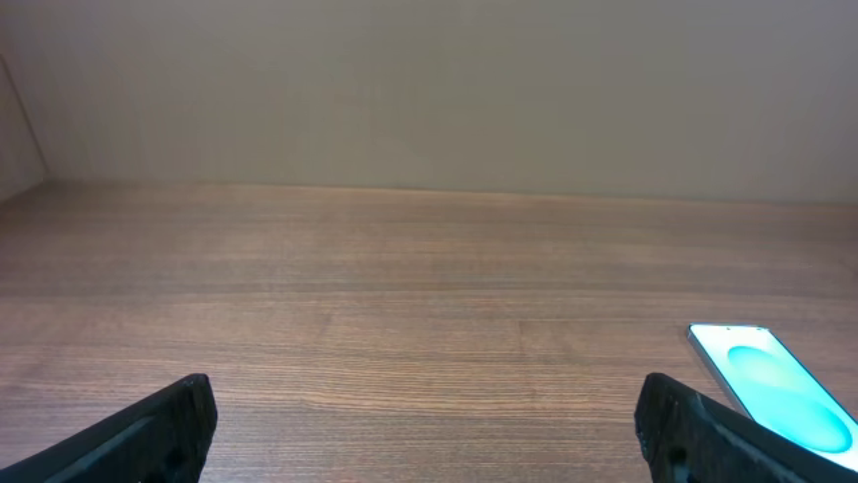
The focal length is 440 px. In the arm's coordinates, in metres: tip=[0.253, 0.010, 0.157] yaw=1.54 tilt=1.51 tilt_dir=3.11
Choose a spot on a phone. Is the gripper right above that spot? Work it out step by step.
Phone: at (772, 389)
Spot straight below the gripper: below the picture
Gap right in the picture ~ 0.258 m
Gap up in the picture ~ 0.156 m
Picture right, in the arm's axes = (cos(yaw), sin(yaw)) = (cos(1.54), sin(1.54)) = (0.031, 1.000)
Picture up, in the arm's axes = (-sin(yaw), cos(yaw)) = (-1.000, 0.031)
Move = gap right * picture right + gap up * picture up = 0.258 * (0.031, 1.000) + 0.156 * (-1.000, 0.031) = (-0.148, 0.263) m
Target = tip + move = (0.253, 0.010) + (-0.148, 0.263) = (0.105, 0.273) m
Length of the move = sqrt((-0.148)**2 + 0.263**2) = 0.302 m
Lined up (within 0.02 m)? 0.302 >= 0.02, so no
